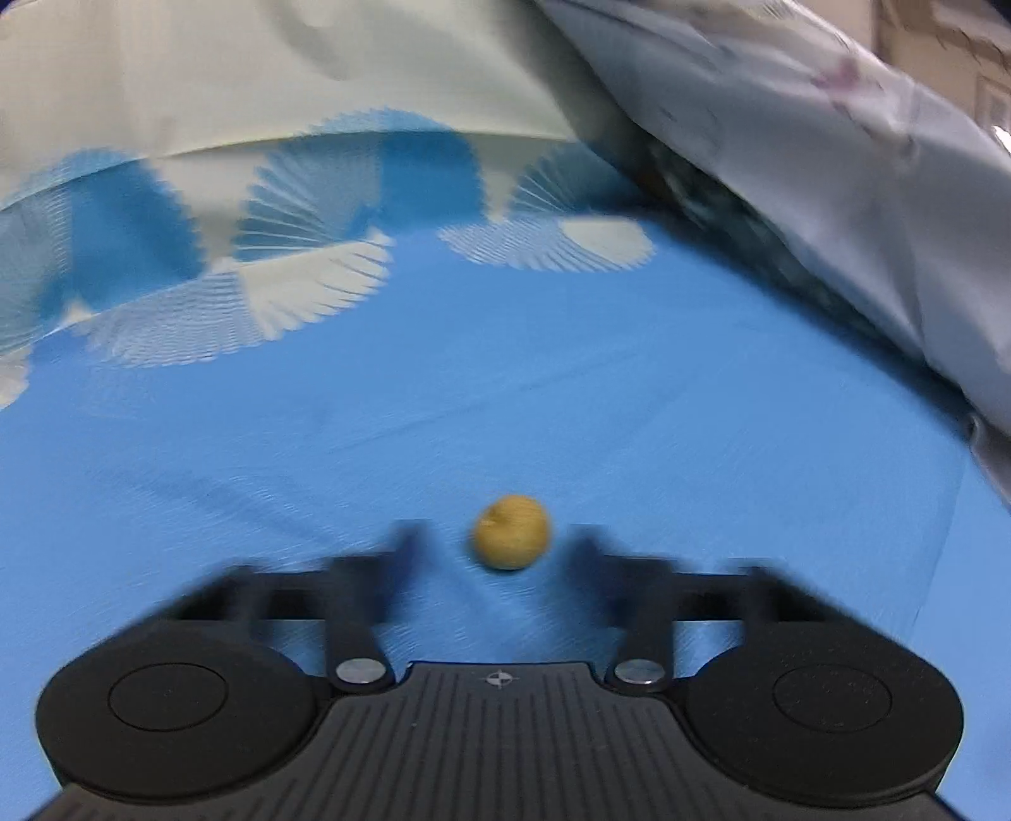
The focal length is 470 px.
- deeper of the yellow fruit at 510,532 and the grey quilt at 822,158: The grey quilt
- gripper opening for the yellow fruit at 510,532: 2.6 cm
